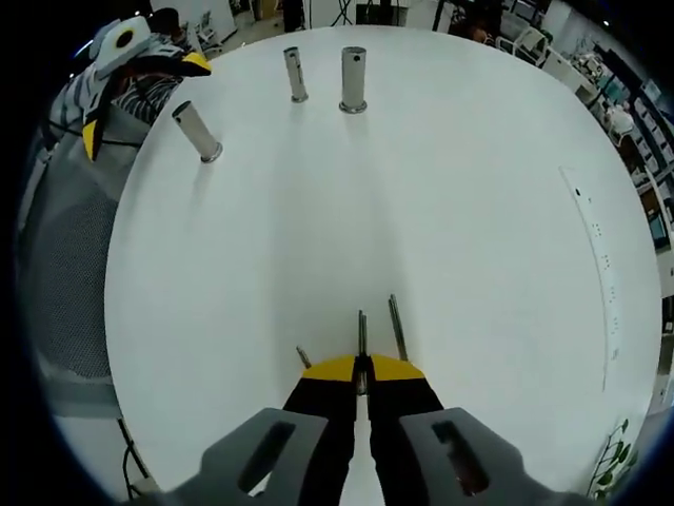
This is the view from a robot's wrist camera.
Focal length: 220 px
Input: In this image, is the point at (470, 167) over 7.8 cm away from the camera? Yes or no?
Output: yes
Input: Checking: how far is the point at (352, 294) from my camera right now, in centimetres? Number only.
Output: 13.6
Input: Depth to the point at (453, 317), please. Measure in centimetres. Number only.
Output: 13.1
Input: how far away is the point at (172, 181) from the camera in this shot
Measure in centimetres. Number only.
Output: 16.8
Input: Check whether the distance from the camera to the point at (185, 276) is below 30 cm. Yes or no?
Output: yes
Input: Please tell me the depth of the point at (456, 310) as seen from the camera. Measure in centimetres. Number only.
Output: 13.2
